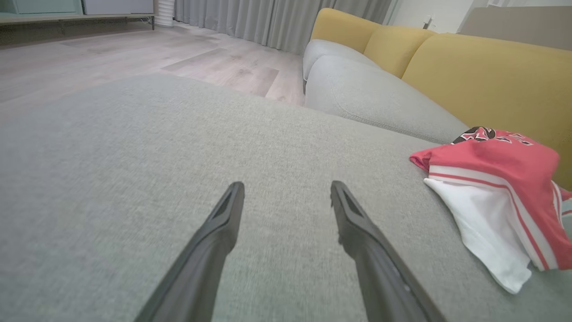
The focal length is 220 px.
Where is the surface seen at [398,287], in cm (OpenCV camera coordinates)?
(3.0, 3.1, 5.8)

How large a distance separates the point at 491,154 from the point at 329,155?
178mm

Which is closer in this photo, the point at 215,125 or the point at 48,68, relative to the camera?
the point at 215,125

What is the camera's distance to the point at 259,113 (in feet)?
1.073

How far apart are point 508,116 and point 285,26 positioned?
3114 mm

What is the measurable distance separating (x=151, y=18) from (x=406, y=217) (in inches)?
119.77

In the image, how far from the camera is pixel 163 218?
157mm

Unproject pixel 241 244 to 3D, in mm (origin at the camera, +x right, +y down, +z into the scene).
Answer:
(-32, 52, 156)

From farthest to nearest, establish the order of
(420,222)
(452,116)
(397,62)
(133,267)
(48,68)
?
(397,62), (48,68), (452,116), (420,222), (133,267)

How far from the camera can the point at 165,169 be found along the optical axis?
0.193 m

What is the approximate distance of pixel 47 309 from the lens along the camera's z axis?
0.105m

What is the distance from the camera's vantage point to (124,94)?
0.947ft

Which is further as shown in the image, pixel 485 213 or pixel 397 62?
pixel 397 62

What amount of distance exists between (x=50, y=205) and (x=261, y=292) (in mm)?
158

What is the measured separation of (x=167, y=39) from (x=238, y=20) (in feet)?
4.532

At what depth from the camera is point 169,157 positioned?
0.207 metres

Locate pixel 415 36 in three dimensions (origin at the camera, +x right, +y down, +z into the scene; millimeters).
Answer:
(873, -906, 1431)

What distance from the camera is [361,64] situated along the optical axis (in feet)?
4.068

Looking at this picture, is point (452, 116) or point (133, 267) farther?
point (452, 116)

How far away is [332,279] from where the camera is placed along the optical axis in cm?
15.1

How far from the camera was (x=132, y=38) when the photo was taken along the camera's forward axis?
1832 millimetres

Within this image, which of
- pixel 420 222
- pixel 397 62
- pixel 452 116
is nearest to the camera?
pixel 420 222

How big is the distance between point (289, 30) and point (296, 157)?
3460 millimetres
